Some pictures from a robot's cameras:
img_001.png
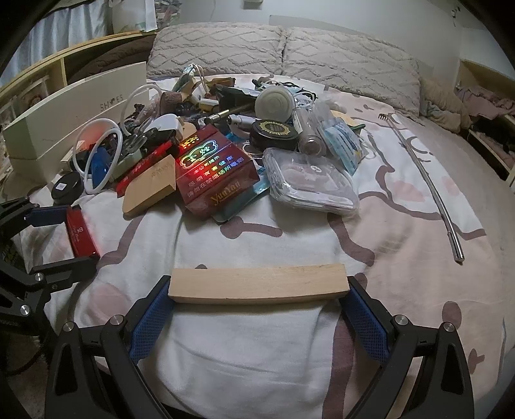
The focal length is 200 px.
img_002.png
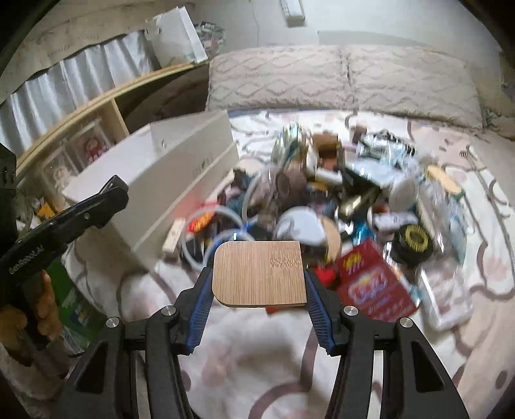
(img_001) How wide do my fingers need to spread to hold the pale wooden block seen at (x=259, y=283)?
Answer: 1.9 cm
